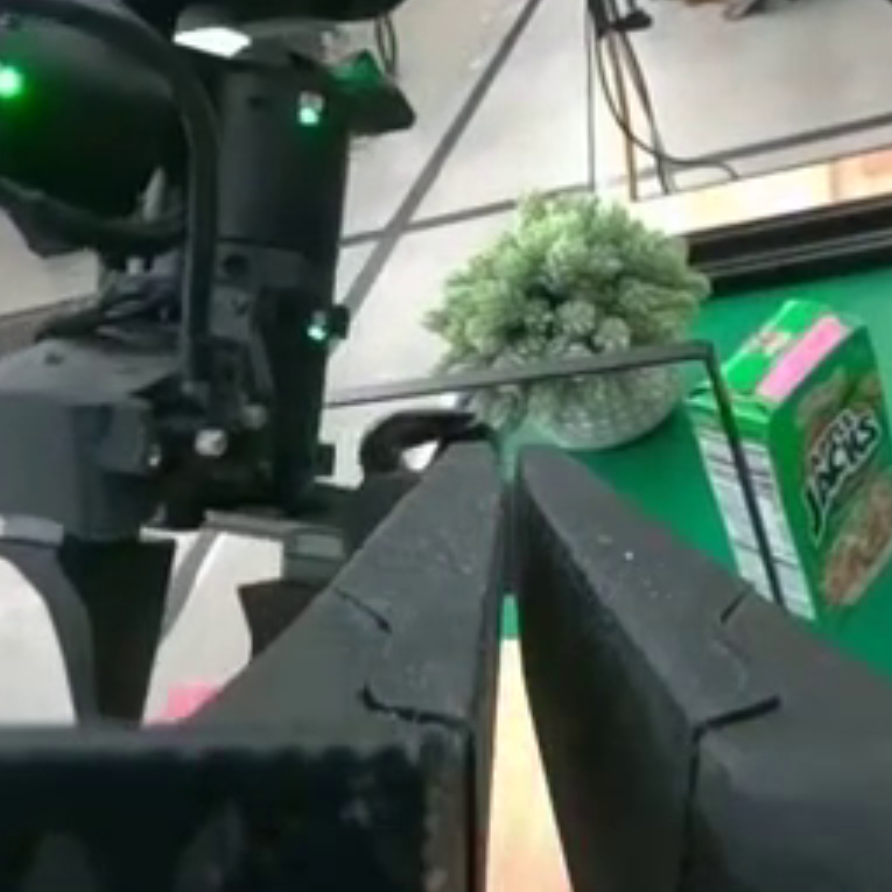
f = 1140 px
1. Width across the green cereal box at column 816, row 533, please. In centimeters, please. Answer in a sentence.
From the image, the width of the green cereal box at column 816, row 533 is estimated at 7.8 cm.
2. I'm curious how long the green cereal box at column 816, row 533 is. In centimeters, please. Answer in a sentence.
The estimated length of the green cereal box at column 816, row 533 is 12.6 cm.
